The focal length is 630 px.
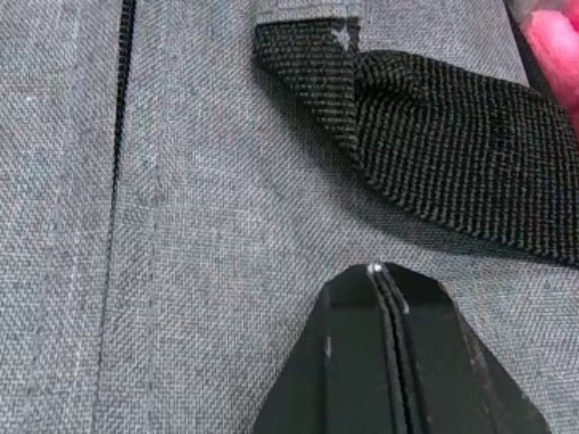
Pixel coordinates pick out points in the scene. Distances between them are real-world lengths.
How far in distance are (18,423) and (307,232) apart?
52 millimetres

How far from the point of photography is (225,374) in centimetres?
8.7

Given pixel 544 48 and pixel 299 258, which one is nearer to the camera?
pixel 299 258

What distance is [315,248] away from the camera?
0.10 meters

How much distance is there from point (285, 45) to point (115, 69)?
30 millimetres

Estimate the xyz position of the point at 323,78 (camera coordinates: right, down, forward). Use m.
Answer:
(0.006, -0.024, 0.109)

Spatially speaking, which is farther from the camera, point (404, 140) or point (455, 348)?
point (404, 140)

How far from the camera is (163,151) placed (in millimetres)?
103

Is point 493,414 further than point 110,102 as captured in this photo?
No

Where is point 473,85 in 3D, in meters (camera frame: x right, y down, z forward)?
(0.034, -0.024, 0.115)

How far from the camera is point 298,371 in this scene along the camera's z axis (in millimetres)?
71

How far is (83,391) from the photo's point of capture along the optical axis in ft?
0.27

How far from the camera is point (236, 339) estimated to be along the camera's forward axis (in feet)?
0.30

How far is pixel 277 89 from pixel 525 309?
0.06 meters

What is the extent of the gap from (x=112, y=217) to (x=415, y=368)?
0.05 m

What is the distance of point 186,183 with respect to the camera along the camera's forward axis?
0.335 feet

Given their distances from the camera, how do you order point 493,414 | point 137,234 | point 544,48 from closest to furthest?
point 493,414
point 137,234
point 544,48

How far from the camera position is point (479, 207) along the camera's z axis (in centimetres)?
10.7

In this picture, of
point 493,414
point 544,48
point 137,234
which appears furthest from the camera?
point 544,48

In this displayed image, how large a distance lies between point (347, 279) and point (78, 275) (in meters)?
0.04

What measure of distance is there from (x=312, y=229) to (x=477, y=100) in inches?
1.55

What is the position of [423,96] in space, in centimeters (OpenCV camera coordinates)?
(2.4, -2.2, 11.2)

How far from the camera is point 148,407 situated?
3.24 inches
